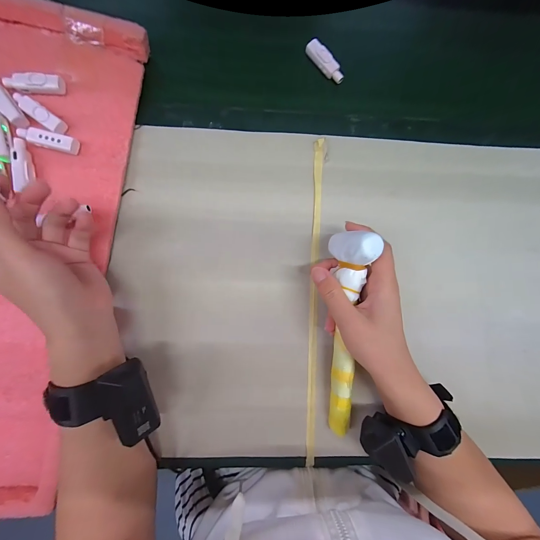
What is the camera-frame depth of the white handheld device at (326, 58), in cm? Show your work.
Edge pixels: (308, 42), (342, 81)
Physical span parallel to the image plane: about 6.2 cm
Span in pixels = sqrt((342 - 308)^2 + (81 - 42)^2) = 52 px
Focal length: about 260 px
Depth = focal length * physical span / span in pixels = 260 * 6.2 / 52 = 31.0 cm
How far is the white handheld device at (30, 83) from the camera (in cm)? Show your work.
Edge pixels: (2, 81), (66, 85)
Physical span parallel to the image plane: about 6.7 cm
Span in pixels = sqrt((66 - 2)^2 + (85 - 81)^2) = 64 px
Depth = focal length * physical span / span in pixels = 260 * 6.7 / 64 = 27.2 cm
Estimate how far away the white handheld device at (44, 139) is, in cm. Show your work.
Edge pixels: (15, 131), (80, 147)
Physical span parallel to the image plane: about 6.9 cm
Span in pixels = sqrt((80 - 15)^2 + (147 - 131)^2) = 67 px
Depth = focal length * physical span / span in pixels = 260 * 6.9 / 67 = 26.8 cm
